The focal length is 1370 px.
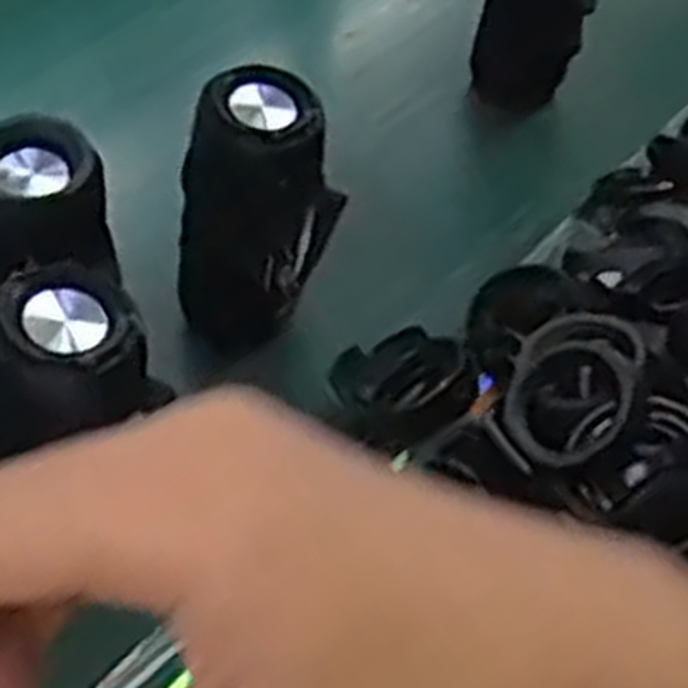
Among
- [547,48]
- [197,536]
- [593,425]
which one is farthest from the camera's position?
[547,48]

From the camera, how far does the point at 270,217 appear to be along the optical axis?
0.70 metres

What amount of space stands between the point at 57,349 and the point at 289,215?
0.20m

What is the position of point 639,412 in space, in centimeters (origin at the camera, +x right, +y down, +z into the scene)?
(12.2, 2.7, 58.5)

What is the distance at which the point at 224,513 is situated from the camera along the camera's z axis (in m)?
0.24

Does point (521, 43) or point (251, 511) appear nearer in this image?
point (251, 511)

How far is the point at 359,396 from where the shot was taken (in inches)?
27.28

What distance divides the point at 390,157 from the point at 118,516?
2.579 feet

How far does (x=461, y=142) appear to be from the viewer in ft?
3.14

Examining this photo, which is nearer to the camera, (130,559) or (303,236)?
(130,559)

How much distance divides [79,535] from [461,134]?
74.4 centimetres

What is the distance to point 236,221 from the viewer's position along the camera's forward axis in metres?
0.69

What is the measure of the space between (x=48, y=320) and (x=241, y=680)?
0.32 meters

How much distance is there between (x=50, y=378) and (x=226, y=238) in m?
0.19

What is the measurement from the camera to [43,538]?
24.7cm

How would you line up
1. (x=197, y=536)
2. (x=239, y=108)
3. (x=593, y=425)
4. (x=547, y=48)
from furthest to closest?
(x=547, y=48) → (x=239, y=108) → (x=593, y=425) → (x=197, y=536)

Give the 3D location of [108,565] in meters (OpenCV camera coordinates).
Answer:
(-0.042, 0.039, 0.245)

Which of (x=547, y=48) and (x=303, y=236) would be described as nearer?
(x=303, y=236)

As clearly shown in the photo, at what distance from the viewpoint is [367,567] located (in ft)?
0.83

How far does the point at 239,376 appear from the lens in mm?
747

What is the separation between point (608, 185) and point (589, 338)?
0.28m

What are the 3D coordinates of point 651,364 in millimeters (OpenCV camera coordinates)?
(135, 8, 617)

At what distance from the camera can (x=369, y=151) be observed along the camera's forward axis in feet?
3.35
